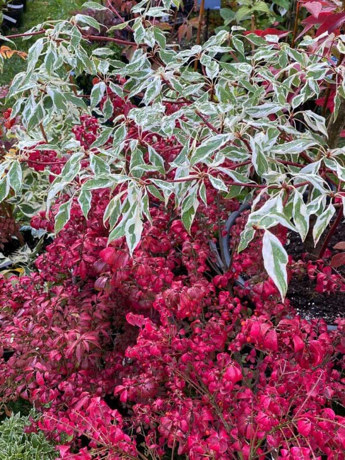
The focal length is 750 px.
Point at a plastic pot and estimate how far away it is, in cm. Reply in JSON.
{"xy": [228, 250], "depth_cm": 172.8}
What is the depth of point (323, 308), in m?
1.654
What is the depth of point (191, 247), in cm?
142.0
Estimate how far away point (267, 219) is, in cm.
110.9
